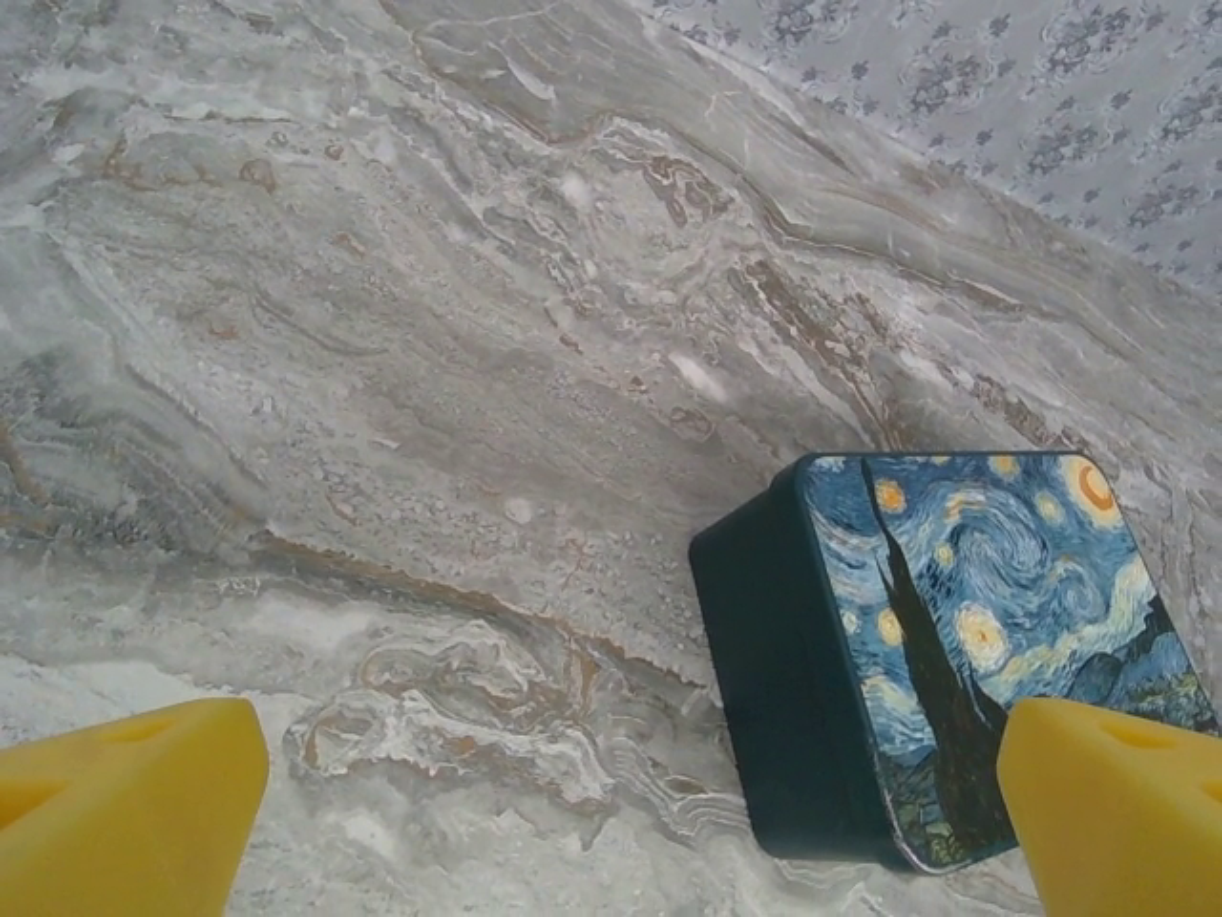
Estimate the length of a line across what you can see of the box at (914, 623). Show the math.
True size ~ 12.5 cm
Edges: (837, 455), (1013, 835)
Size in pixels = sqrt((1013 - 837)**2 + (835 - 455)**2) = 419 px
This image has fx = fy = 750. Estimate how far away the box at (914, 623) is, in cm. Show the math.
Distance from the camera = focal length * true size / size in pixels = 750 * 12.5 / 419 = 22.4 cm
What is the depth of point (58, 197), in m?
0.250
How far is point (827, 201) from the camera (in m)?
0.446
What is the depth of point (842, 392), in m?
0.382
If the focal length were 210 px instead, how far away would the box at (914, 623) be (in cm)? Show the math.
Distance from the camera = focal length * true size / size in pixels = 210 * 12.5 / 419 = 6.3 cm
